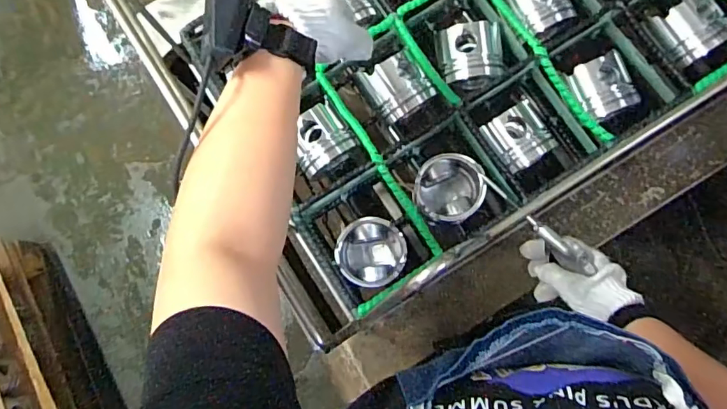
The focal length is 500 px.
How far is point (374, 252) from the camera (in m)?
0.645
